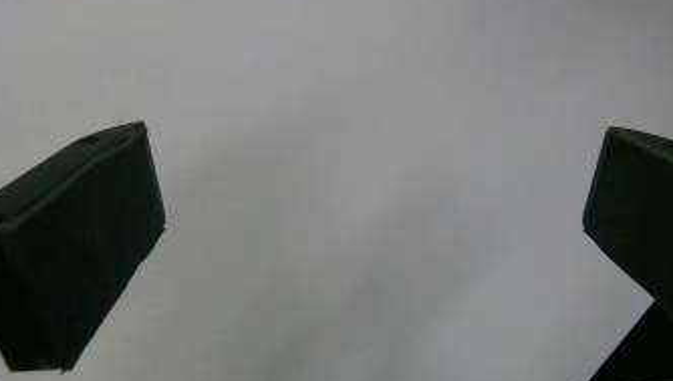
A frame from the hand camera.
Operator: Depth estimate for the spot at column 180, row 263, please. (Unit: m) Digits only.
Robot: 0.176
Operator: Check the photo: how much farther is the spot at column 534, row 240 than the spot at column 115, row 375? (Unit: m) Digits only.
Robot: 0.025
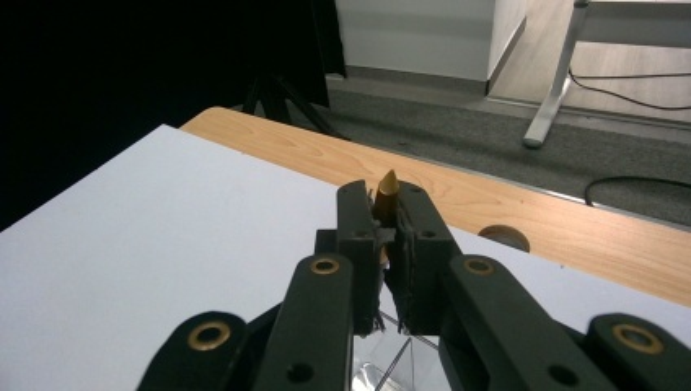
Operator: Depth estimate for the spot at column 145, row 222, please. (Unit: m) Digits only.
Robot: 0.425
Operator: Check the photo: how much farther is the spot at column 313, row 28 than the spot at column 46, row 258? (Unit: m) Digits only.
Robot: 0.822
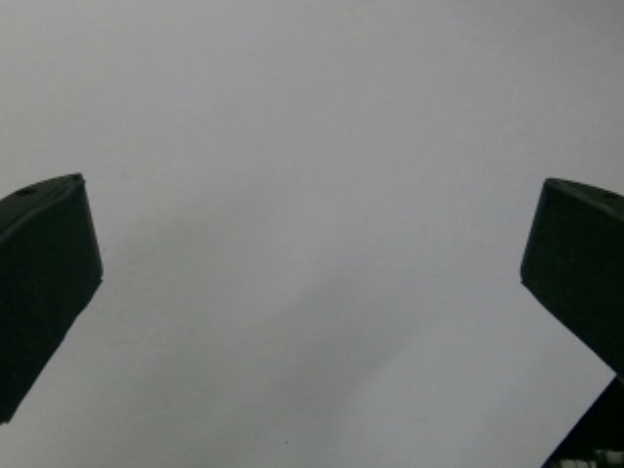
Operator: Depth estimate for the spot at column 339, row 173, please. (Unit: m) Digits only.
Robot: 0.235
Operator: Check the photo: how much farther is the spot at column 229, row 187 than the spot at column 612, row 349? (Unit: m) Digits only.
Robot: 0.146
